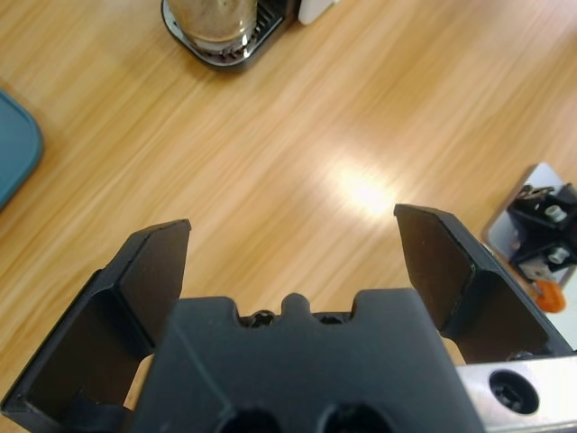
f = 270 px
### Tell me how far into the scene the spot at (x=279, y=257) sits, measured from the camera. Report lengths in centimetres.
around 25.9 centimeters

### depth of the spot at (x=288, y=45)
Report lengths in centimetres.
around 25.1 centimeters

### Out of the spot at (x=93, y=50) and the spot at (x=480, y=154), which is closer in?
the spot at (x=93, y=50)

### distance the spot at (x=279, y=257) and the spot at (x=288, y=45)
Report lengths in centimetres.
around 20.0 centimeters

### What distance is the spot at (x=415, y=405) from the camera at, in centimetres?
around 4.0 centimeters

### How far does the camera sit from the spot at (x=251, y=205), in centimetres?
around 25.3 centimeters

